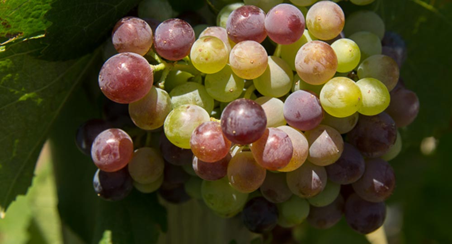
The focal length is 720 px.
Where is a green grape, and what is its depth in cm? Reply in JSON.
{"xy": [223, 197], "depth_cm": 25.4}
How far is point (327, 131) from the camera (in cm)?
23.9
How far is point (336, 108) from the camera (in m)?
0.231
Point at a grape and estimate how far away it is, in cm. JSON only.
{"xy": [125, 77], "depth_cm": 22.4}
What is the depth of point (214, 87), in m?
0.238
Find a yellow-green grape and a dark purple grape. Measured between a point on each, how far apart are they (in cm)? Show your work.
Yellow-green grape: at (184, 124), depth ≈ 23.0 cm
Dark purple grape: at (374, 134), depth ≈ 24.6 cm
Offset across the image ≈ 6.4 cm
Depth offset = 24.6 - 23.0 = 1.6 cm
Distance = √(offset across the image² + depth offset²) = √(6.4² + 1.6²) = 6.6 cm
